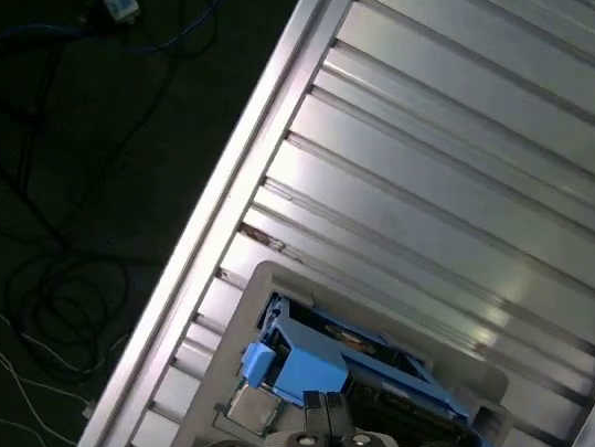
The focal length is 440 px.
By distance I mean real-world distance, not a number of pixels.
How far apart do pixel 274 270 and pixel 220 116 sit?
2.969ft

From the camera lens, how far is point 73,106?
115.7cm

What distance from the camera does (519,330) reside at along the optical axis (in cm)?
34.3

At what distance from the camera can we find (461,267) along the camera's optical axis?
0.343 meters

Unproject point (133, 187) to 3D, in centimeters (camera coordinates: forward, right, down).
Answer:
(116.1, -43.9, -9.7)

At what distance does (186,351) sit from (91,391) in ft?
3.346

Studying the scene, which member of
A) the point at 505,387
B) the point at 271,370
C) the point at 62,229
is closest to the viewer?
the point at 271,370

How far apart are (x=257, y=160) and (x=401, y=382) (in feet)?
0.651

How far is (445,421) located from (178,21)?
121.5 centimetres

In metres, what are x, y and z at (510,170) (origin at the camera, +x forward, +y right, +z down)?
(0.344, 0.167, -0.041)

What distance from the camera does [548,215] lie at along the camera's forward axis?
34.4 cm

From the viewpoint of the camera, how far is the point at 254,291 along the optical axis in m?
0.334

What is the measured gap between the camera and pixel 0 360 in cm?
116.7

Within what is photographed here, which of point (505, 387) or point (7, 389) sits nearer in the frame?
point (505, 387)

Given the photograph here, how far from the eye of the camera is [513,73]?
345 millimetres

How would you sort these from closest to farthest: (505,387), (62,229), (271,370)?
(271,370)
(505,387)
(62,229)

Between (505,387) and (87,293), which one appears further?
(87,293)

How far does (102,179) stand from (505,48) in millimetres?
1064

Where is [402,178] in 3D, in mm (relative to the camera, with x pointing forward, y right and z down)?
(343, 82, -35)

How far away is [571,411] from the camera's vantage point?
34.3cm

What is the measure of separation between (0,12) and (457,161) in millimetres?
1302

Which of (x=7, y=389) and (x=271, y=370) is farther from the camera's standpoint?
(x=7, y=389)

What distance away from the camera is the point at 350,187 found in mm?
343
